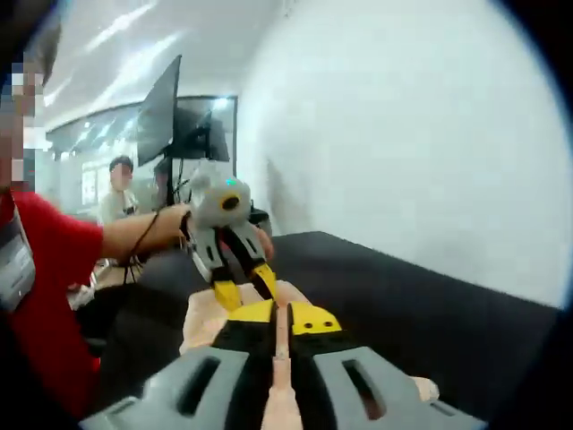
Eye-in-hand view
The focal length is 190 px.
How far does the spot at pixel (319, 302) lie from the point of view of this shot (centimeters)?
It's about 31.5 centimeters away.
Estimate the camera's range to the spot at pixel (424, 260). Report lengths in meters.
It's roughly 0.388 meters from the lens.
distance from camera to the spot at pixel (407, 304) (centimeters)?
Around 26.4 centimeters.
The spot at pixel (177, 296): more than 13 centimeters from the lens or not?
Yes.
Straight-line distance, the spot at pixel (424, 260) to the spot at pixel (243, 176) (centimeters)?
They're about 200.5 centimeters apart.
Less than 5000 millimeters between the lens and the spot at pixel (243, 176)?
Yes.
